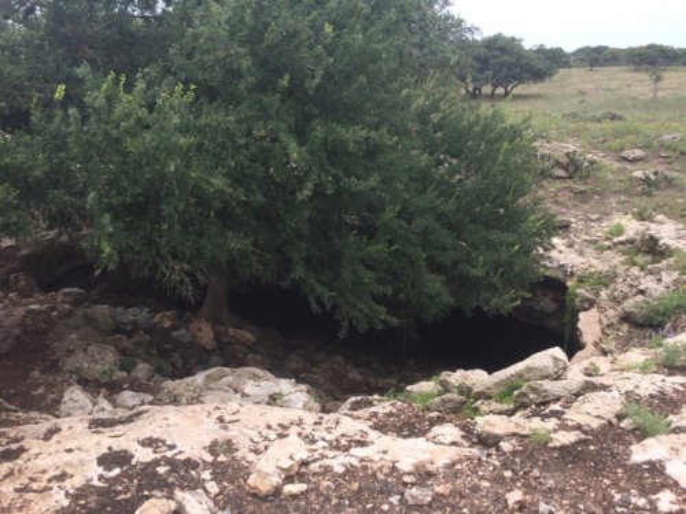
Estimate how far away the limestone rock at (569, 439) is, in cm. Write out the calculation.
Endpoints: (547, 444), (591, 436)
Physical size ≈ 40.5 cm
Size in pixels = √((591 - 547)² + (444 - 436)²) = 45 px
Focal length ≈ 640 px
Depth = focal length · physical size / size in pixels = 640 · 40.5 / 45 = 576.0 cm
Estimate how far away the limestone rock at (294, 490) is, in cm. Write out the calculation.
Endpoints: (281, 490), (308, 488)
Physical size ≈ 22.2 cm
Size in pixels = √((308 - 281)² + (490 - 488)²) = 27 px
Depth = focal length · physical size / size in pixels = 640 · 22.2 / 27 = 526.2 cm
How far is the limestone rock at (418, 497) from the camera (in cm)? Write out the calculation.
Endpoints: (403, 495), (433, 496)
Physical size ≈ 23.9 cm
Size in pixels = √((433 - 403)² + (496 - 495)²) = 30 px
Depth = focal length · physical size / size in pixels = 640 · 23.9 / 30 = 509.9 cm
